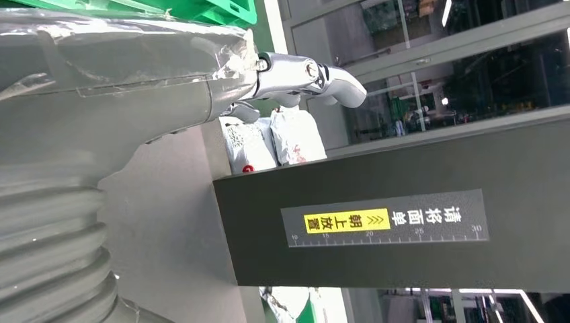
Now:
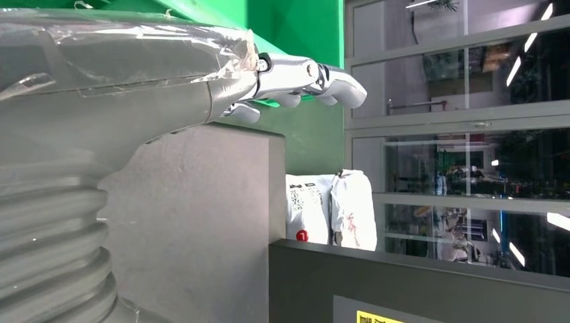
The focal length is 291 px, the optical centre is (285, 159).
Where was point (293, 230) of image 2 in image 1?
[238, 167]
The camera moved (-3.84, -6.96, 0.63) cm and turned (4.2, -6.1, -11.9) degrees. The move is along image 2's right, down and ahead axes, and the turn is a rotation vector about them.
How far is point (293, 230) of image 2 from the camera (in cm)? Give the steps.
Same point in image 1: (238, 167)
Lens distortion: small
With the camera's turn undone = (238, 167) rotated by (-4.2, 6.1, 11.9) degrees = (266, 181)
Parallax in y = 181 - 230 = -49 px
Pixels from centre = 181 - 159 = 22 px
Depth = (focal length * move down - pixels from centre * move ahead) / parallax = (291 * (-6.96) - 22 * 0.63) / (-49) = (-2025.36 - 13.86) / (-49) = -2039.22 / (-49) = 41.6 cm
